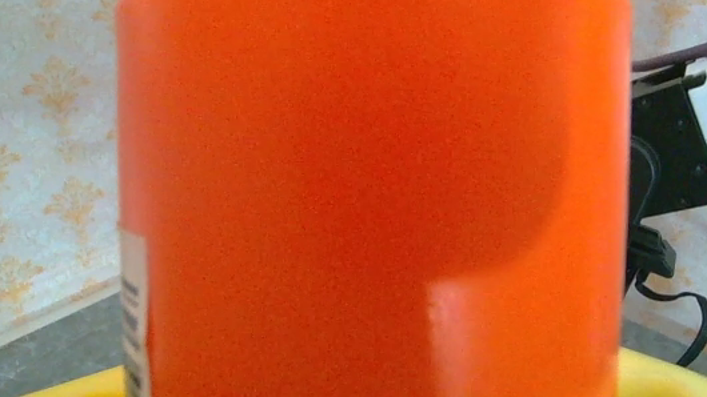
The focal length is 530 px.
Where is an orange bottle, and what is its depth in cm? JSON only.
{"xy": [375, 49], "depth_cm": 4.3}
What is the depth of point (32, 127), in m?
0.493
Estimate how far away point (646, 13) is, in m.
0.561
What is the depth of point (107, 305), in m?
0.546
